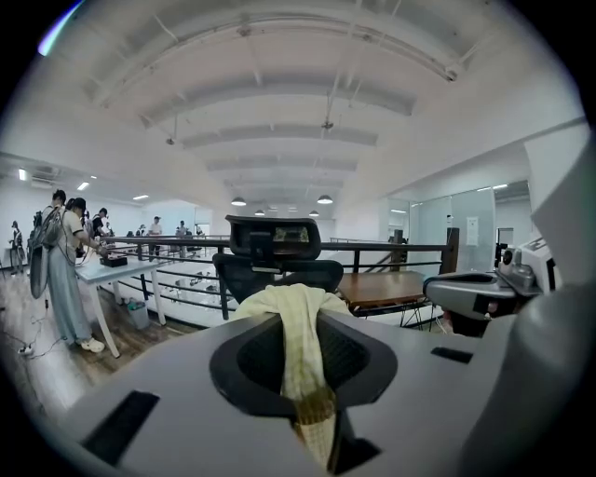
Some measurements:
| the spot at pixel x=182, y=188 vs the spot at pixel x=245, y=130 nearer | the spot at pixel x=245, y=130 |
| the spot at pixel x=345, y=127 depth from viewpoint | 2.5 m |
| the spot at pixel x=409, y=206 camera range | 3.7 m |
